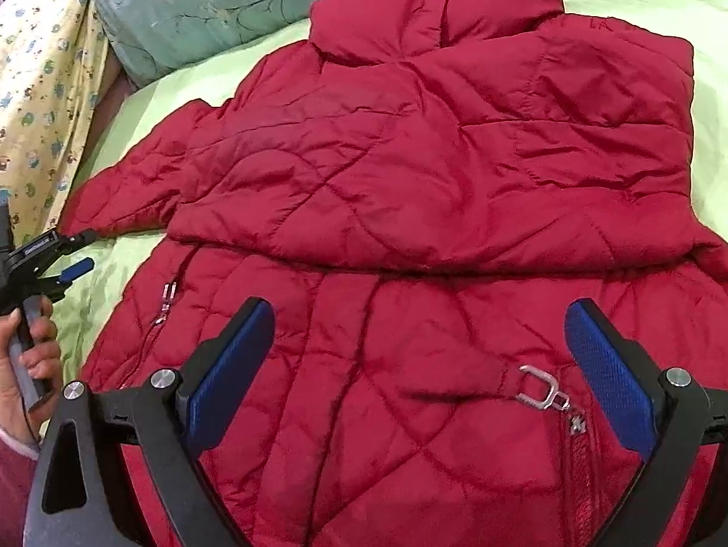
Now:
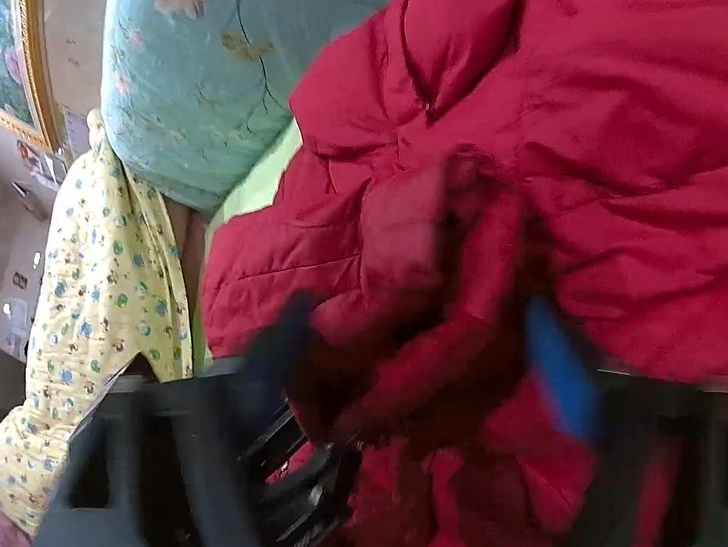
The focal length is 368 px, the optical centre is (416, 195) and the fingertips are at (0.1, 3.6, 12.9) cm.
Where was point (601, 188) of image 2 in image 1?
[570, 116]
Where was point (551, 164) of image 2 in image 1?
[550, 93]
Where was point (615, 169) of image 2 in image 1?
[584, 107]
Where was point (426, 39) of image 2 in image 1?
[462, 12]
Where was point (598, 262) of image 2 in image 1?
[560, 152]
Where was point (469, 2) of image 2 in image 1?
[506, 5]
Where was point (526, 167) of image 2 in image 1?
[533, 89]
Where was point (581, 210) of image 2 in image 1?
[556, 123]
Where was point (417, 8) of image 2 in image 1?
out of view
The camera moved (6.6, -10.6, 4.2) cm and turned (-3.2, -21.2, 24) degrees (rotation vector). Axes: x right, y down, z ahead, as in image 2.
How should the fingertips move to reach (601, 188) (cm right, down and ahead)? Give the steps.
Match in image 1: (570, 116)
Lens distortion: too large to triangulate
Depth ≈ 11.8 cm
Right of the camera ≈ 6.5 cm
Down from the camera ≈ -0.3 cm
Offset = (right, down, depth) − fingertips = (6.5, -0.3, 11.8) − (0.1, 3.6, 12.9) = (6.4, -3.9, -1.1) cm
If I closed now, would that point be between the fingertips? no
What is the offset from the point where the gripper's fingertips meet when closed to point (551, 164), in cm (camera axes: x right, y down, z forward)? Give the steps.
Match in image 1: (550, 93)
Lens distortion: too large to triangulate
Depth ≈ 12.6 cm
Right of the camera ≈ 4.9 cm
Down from the camera ≈ -1.1 cm
Offset = (right, down, depth) − fingertips = (4.9, -1.1, 12.6) − (0.1, 3.6, 12.9) = (4.8, -4.7, -0.3) cm
If I closed now, would that point be between the fingertips? no
